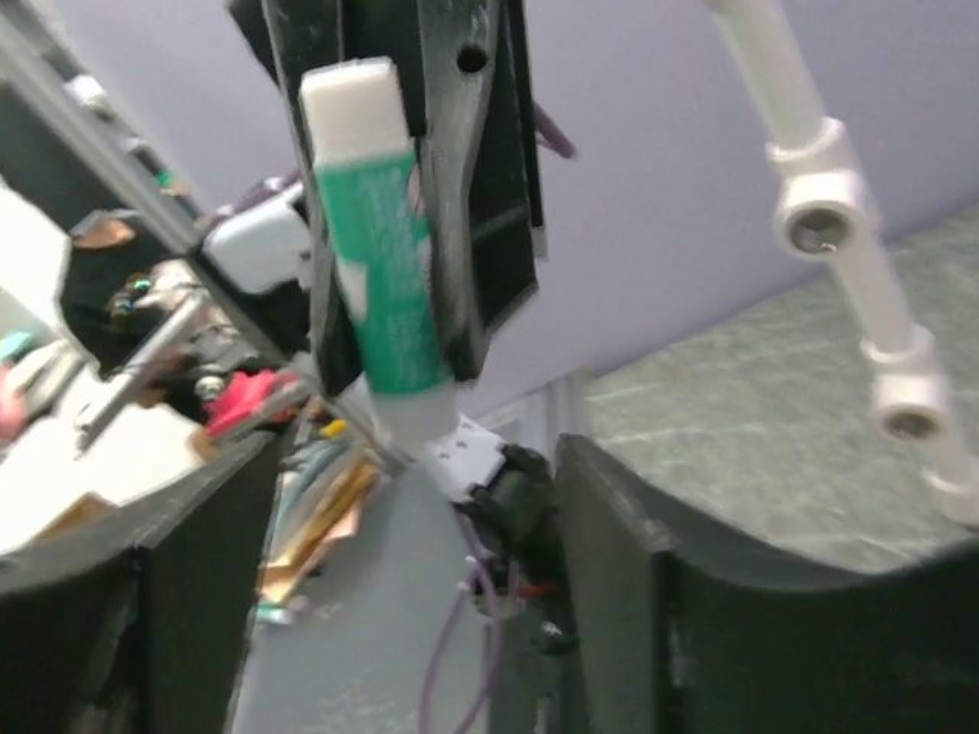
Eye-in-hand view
the green label @ <374, 207> width, estimated	0.7in
true-size winner the glue stick @ <355, 121> vs the green label @ <374, 207>	the glue stick
the glue stick @ <355, 121>_width	0.7in
